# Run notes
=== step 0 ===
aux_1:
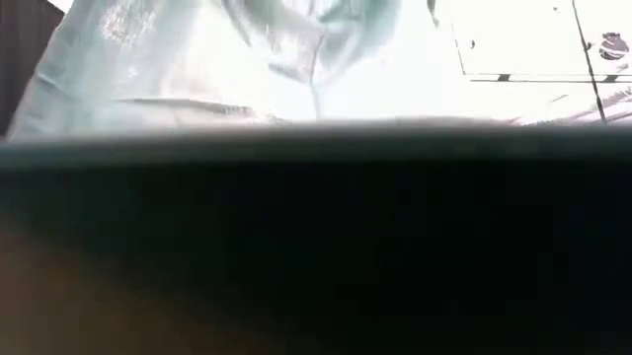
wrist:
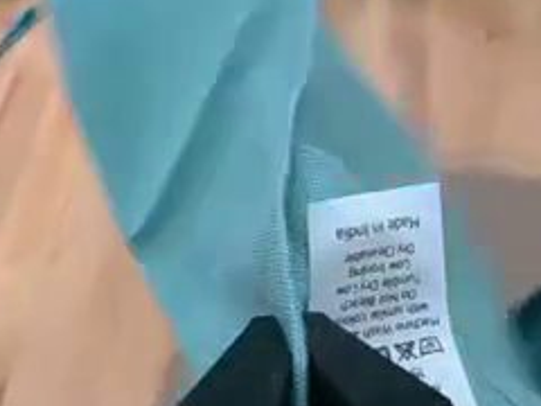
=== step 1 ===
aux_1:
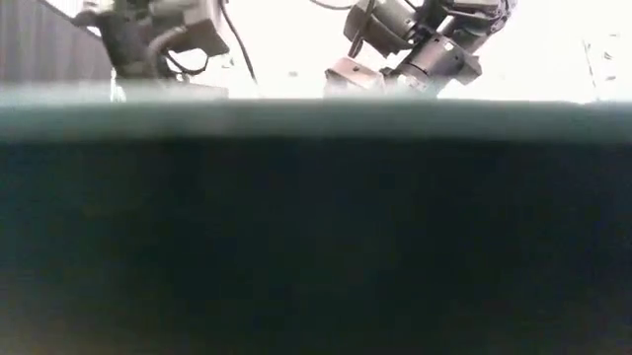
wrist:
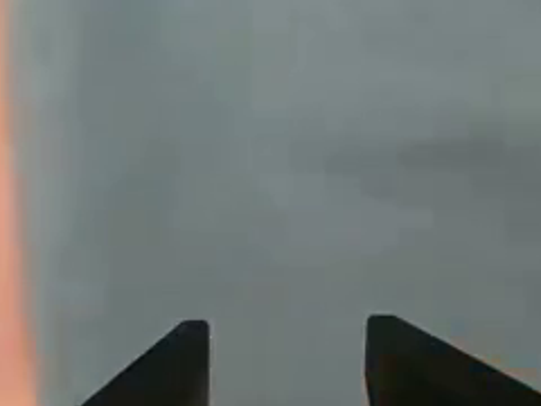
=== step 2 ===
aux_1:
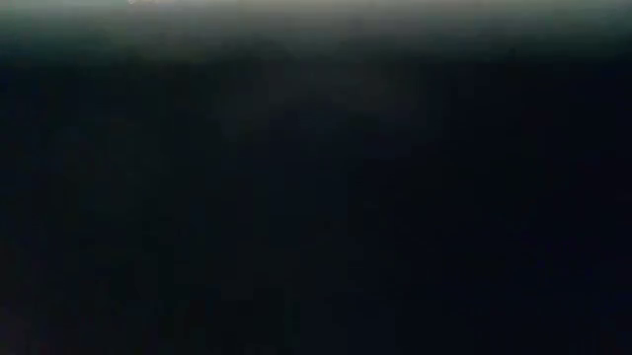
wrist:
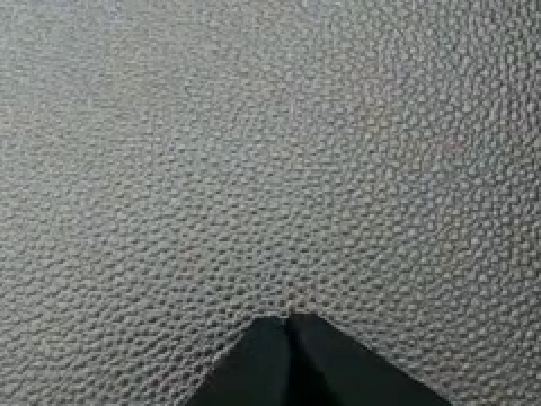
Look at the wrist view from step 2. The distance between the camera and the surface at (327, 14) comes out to 0.108 m.
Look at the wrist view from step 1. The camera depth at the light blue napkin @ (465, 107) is 0.153 m.
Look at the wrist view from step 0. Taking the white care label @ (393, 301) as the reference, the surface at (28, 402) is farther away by 0.330 m.
